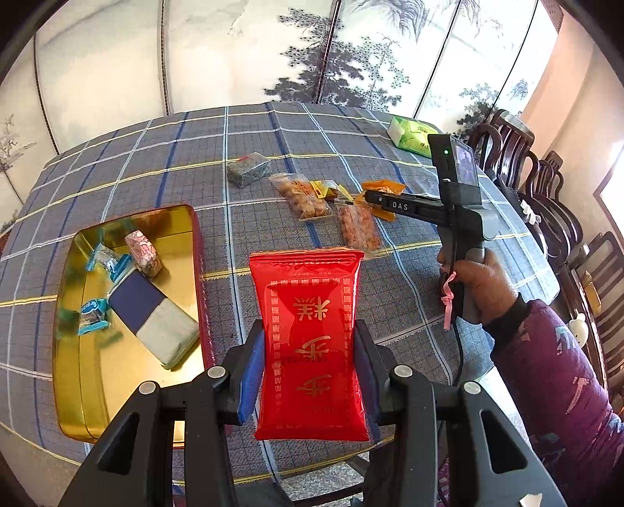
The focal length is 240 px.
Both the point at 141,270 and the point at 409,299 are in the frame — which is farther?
the point at 409,299

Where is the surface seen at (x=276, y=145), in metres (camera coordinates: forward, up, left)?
(0.405, 0.224, 0.064)

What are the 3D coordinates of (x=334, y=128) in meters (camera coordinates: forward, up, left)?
(0.486, 0.314, -0.055)

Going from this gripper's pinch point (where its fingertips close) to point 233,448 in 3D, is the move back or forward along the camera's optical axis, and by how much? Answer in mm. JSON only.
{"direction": "forward", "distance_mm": 29}

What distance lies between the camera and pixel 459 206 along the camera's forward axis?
0.200 meters

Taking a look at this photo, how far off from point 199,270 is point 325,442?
199 mm

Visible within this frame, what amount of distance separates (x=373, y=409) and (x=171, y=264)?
26.1 cm

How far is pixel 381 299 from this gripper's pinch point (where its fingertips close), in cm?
15.9

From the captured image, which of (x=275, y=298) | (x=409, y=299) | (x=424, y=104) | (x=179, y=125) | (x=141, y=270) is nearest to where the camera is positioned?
(x=275, y=298)

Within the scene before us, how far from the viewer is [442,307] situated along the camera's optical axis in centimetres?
27.5

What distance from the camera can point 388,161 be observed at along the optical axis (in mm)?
443

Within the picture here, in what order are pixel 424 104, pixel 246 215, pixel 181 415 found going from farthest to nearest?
pixel 424 104
pixel 246 215
pixel 181 415

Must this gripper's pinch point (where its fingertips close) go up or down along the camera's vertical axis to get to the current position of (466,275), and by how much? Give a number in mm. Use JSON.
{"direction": "up", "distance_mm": 24}

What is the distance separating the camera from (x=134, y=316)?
188 millimetres

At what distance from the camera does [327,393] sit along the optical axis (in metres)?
0.099

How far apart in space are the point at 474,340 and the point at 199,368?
329 millimetres

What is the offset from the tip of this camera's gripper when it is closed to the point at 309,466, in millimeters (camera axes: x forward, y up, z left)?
(30, -147, 0)

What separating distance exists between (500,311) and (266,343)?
0.231 metres

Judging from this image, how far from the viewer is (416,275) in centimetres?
29.5

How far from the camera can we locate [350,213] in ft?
1.008

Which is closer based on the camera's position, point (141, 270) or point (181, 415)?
point (181, 415)

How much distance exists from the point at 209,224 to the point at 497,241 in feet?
1.711

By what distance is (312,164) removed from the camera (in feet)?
1.264

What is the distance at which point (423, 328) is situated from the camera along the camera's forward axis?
0.255 metres

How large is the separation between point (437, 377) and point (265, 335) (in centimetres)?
22.3

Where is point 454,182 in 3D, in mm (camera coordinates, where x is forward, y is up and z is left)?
(198, 83, -144)

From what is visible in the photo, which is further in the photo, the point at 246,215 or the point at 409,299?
the point at 246,215
